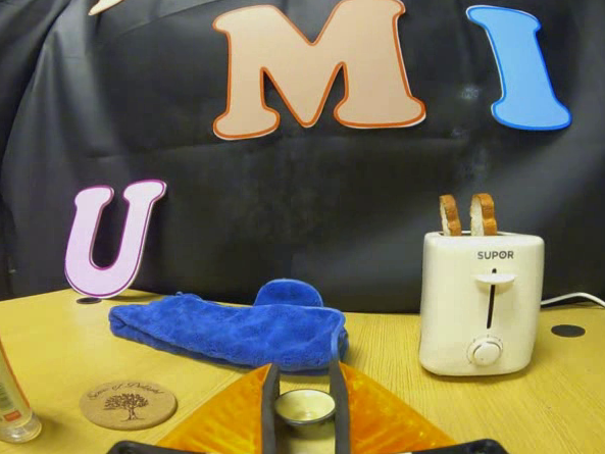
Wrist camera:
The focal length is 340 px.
- Next: the white toaster seen at (482, 300) or the spot at pixel (549, 285), which is closer to the camera? Tell me briefly.
- The white toaster seen at (482, 300) is closer.
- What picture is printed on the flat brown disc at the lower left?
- A tree
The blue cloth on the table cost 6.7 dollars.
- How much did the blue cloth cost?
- The blue cloth cost 6.7 dollars.
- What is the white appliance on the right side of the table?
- A toaster
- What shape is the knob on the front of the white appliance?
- Round
